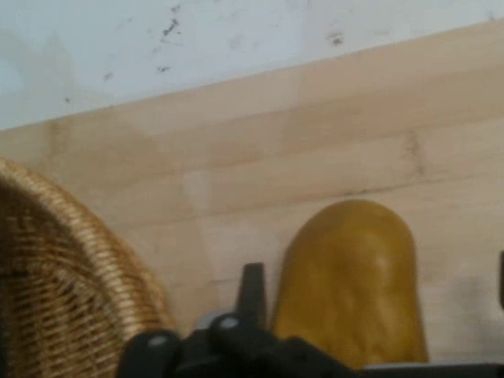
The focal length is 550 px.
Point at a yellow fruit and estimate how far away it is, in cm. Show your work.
Location: (348, 299)
Endpoints: (280, 292), (416, 277)
Size in pixels = sqrt((416 - 280)**2 + (292 - 277)**2) = 137 px
Physical size ~ 5.1 cm
Distance = focal length * physical size / size in pixels = 550 * 5.1 / 137 = 20.5 cm
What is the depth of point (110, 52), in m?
0.333
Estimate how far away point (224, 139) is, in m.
0.282
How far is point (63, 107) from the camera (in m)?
0.334
